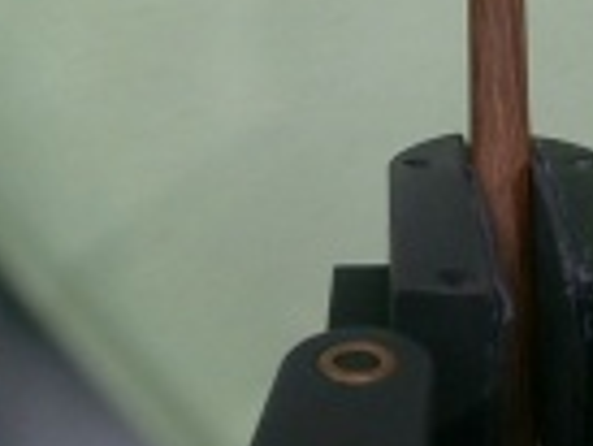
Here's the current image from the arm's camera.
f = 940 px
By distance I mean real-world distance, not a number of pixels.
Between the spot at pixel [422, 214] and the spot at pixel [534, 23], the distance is 9.9cm.
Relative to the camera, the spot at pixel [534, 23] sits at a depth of 17.4cm.
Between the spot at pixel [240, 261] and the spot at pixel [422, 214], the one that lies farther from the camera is the spot at pixel [240, 261].
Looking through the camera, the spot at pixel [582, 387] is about 7.6cm away.
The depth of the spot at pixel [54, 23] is 17.4cm.
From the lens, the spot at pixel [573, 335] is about 7.7cm away.
